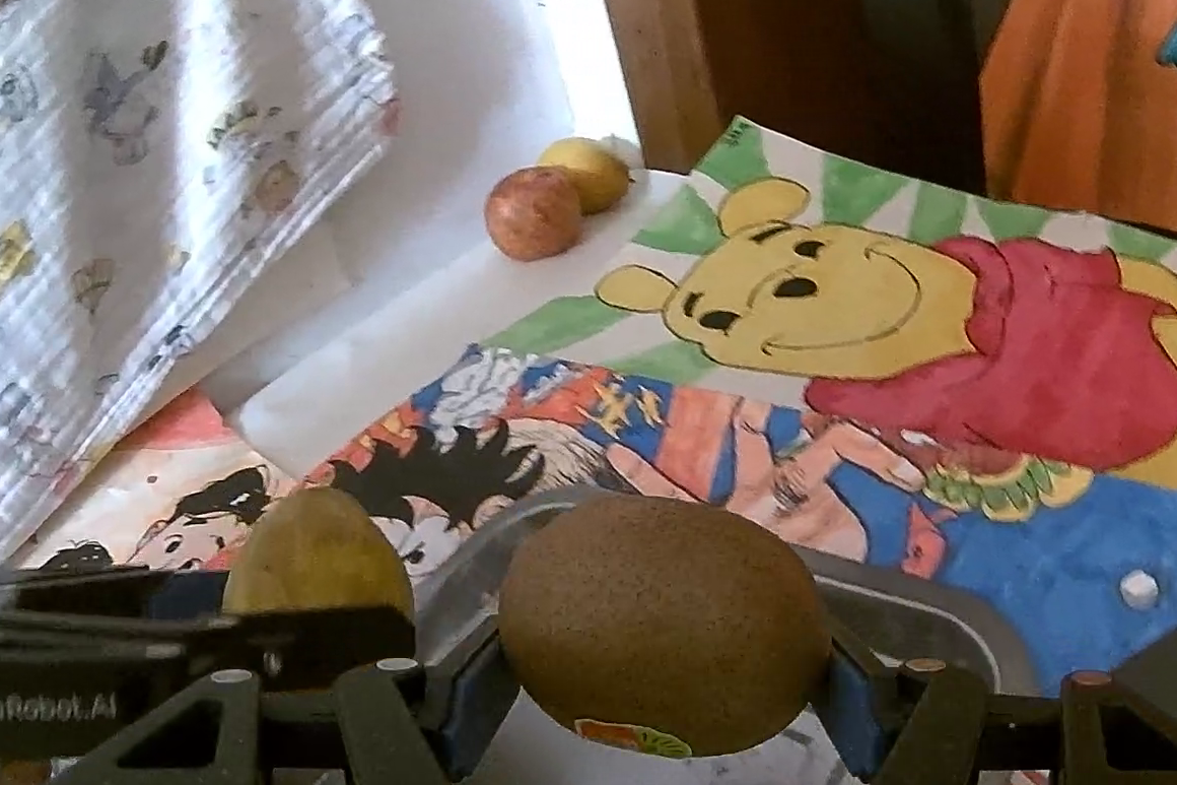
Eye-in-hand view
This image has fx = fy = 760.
I need the image direction: is the brown kiwi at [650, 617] up or down from the red apple in this shot?
Down
With the gripper camera view in mind, would the red apple be wider than 3 cm? Return a boolean.
True
Would a finger opening of 4 cm be too small for the brown kiwi? Return a boolean.
True
